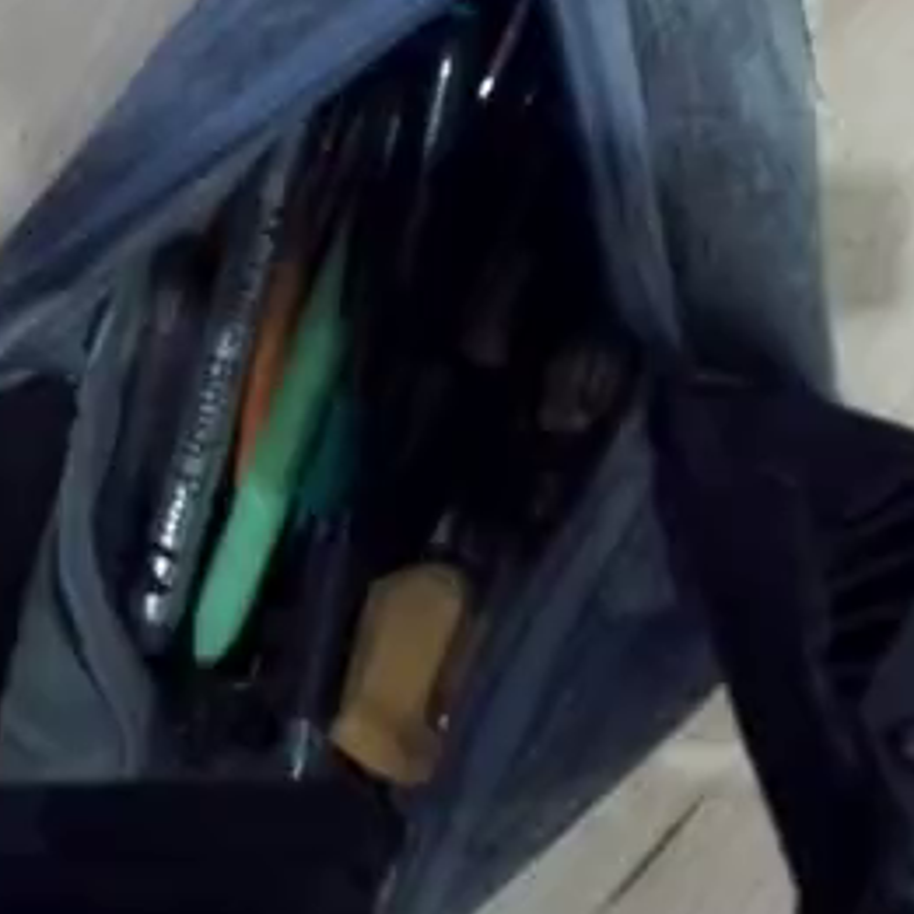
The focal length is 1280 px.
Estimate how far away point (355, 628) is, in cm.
23.8
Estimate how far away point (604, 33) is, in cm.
19.1
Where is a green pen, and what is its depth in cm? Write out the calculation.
Position in the image: (320, 334)
Opposite edges: (203, 664), (346, 269)
Apparent span = sqrt((346 - 203)^2 + (664 - 269)^2) = 420 px
Physical span ≈ 8.1 cm
Depth = focal length * physical span / apparent span = 1280 * 8.1 / 420 = 24.7 cm
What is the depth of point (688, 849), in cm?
27.6
